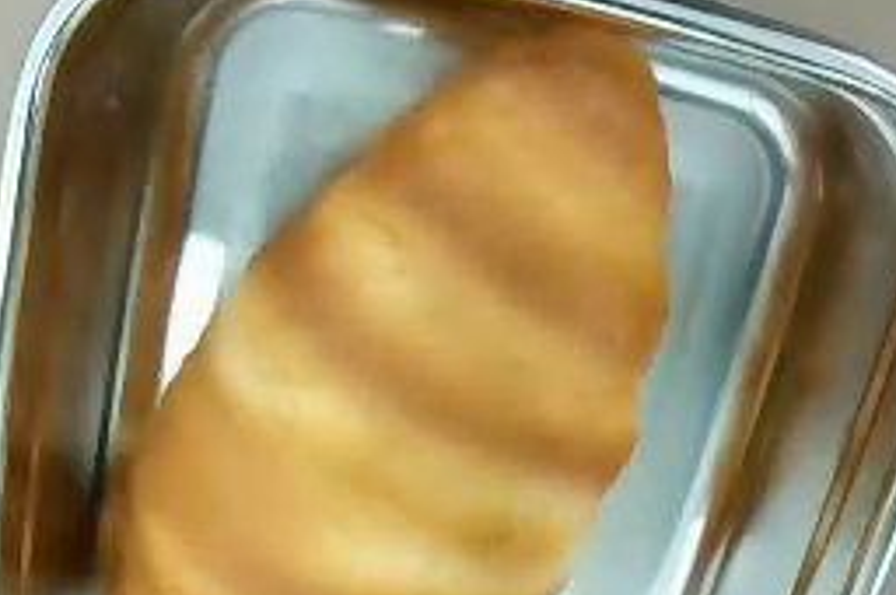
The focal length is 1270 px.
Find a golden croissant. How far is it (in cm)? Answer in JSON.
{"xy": [393, 432], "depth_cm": 17.0}
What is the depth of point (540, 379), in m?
0.170
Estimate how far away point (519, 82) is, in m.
0.165
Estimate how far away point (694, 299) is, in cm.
21.0
